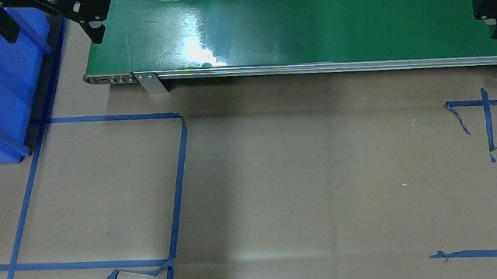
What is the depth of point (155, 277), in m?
0.789
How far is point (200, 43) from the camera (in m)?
0.867
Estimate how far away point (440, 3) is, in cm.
87.3
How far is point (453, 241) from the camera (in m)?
0.788
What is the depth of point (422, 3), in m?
0.876
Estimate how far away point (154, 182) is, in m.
0.853
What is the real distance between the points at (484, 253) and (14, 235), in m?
0.704
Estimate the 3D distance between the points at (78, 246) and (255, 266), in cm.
26.8
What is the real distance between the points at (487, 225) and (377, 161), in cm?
18.7
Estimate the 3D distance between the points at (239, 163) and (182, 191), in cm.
9.7
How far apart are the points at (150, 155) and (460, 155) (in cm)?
49.2
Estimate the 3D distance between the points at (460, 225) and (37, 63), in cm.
73.9
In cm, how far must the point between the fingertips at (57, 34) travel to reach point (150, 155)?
33.7
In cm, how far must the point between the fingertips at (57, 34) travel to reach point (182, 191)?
34.6
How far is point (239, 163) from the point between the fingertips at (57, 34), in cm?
36.3
